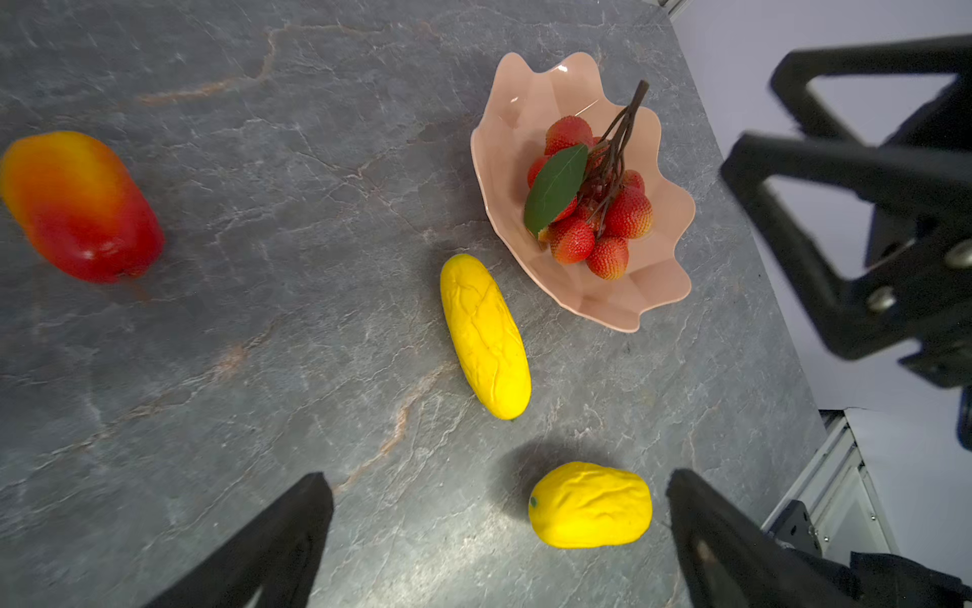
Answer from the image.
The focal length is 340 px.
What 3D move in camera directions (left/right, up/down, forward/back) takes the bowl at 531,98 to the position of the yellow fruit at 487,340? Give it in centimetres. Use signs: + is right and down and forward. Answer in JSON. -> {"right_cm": -4.1, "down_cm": 20.5, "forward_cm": -7.9}
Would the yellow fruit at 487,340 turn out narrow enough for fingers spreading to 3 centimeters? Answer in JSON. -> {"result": false}
